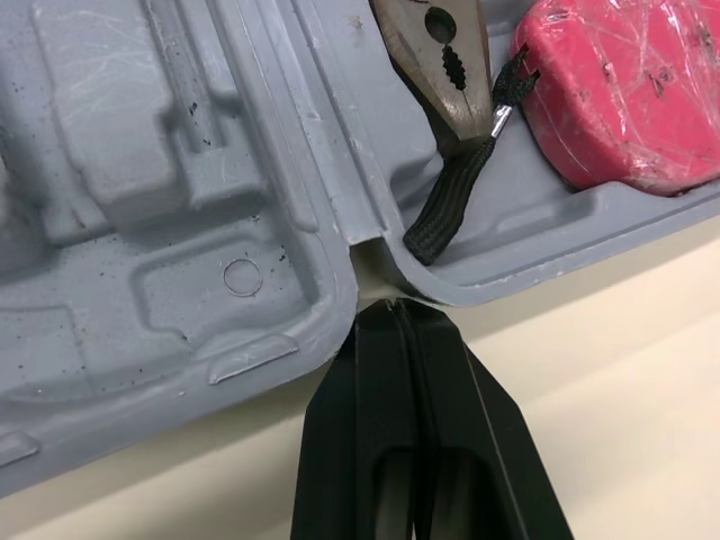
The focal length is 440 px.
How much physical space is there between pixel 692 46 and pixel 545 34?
0.125ft

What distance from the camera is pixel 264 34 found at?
0.086m

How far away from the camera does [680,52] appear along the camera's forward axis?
0.347 feet

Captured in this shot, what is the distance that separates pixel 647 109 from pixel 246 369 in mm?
105

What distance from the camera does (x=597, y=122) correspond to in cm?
9.8

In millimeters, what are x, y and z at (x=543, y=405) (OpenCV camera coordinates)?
(46, 33, 109)

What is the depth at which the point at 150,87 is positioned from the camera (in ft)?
0.269

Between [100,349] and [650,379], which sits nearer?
[100,349]

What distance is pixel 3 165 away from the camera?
0.246 feet

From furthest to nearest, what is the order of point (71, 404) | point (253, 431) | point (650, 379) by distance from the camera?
point (650, 379), point (253, 431), point (71, 404)

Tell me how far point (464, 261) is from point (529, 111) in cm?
4.9

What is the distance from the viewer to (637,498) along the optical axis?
11.0 cm

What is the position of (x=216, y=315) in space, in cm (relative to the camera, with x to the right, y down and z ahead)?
(-3.0, 0.9, 9.2)

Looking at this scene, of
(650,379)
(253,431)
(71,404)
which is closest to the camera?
(71,404)

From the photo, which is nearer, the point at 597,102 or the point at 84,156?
the point at 84,156

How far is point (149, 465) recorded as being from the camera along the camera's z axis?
0.291ft

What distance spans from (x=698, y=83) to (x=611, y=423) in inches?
3.41

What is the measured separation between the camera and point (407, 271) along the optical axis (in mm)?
83

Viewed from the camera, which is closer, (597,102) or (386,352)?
(386,352)

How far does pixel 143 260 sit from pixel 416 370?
59 mm

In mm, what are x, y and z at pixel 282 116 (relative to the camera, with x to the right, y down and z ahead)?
(-15, -30, 84)

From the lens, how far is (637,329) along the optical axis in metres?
0.119

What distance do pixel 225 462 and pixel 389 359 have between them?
0.046 metres
